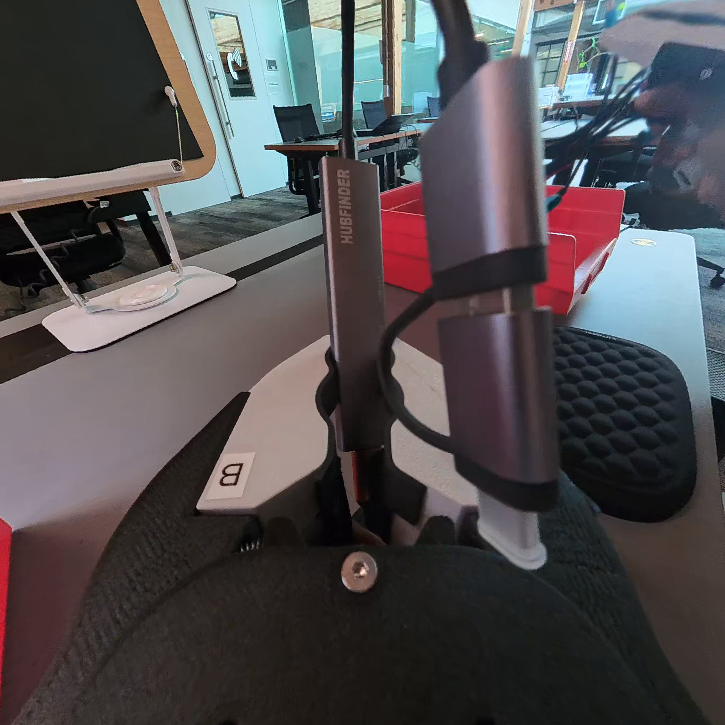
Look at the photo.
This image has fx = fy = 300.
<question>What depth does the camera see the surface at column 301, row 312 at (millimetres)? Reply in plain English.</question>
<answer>398 mm.</answer>
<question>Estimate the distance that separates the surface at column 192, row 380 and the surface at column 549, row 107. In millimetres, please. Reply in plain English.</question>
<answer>Somewhere around 5130 mm.</answer>
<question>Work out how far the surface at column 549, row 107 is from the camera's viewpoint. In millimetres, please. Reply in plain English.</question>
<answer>The camera is 3639 mm from the surface at column 549, row 107.</answer>
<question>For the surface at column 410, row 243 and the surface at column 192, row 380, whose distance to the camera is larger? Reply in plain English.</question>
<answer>The more distant is the surface at column 410, row 243.</answer>
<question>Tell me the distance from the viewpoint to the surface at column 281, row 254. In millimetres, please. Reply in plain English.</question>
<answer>Roughly 579 mm.</answer>
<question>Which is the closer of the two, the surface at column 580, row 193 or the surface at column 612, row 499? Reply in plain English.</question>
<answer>The surface at column 612, row 499 is closer.</answer>
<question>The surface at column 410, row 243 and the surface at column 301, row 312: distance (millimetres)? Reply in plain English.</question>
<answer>It comes to 162 mm.</answer>
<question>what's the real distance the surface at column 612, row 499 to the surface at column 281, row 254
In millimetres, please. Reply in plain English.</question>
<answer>About 576 mm.</answer>
